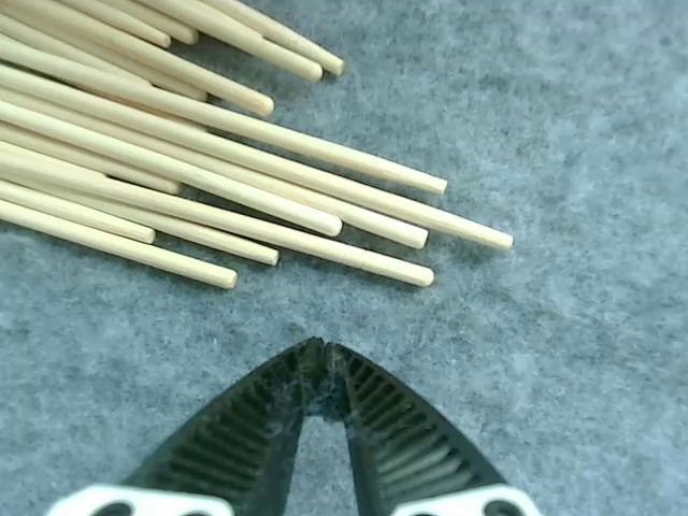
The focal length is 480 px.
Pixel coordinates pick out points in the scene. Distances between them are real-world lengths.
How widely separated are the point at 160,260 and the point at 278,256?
0.033 m

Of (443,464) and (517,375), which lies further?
(517,375)

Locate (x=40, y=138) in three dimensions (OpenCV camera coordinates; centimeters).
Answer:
(-9.5, -3.6, 14.5)

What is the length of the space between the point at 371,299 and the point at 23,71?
0.421 feet

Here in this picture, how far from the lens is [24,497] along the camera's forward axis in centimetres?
13.3

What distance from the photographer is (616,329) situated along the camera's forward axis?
0.448 feet

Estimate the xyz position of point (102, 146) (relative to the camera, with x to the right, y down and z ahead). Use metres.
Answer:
(-0.074, -0.033, 0.141)

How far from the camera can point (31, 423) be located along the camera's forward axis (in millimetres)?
136

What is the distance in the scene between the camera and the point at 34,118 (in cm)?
14.3

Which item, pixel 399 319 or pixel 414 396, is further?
pixel 399 319

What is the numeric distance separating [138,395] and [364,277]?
0.072m

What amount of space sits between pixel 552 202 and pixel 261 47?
98 mm

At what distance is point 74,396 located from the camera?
0.137 meters

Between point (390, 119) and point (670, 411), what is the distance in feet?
0.375

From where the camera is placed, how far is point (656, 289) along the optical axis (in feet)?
0.451

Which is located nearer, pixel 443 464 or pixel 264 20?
pixel 443 464

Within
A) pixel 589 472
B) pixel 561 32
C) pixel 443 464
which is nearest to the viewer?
pixel 443 464

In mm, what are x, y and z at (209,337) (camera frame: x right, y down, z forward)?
(-42, 22, 139)

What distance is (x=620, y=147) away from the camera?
145mm

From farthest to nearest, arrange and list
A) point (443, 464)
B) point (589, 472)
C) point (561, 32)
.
point (561, 32) > point (589, 472) > point (443, 464)

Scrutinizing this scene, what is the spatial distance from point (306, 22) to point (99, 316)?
110 mm

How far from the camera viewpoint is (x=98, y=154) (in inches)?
5.67

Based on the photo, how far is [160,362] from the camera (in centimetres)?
13.8
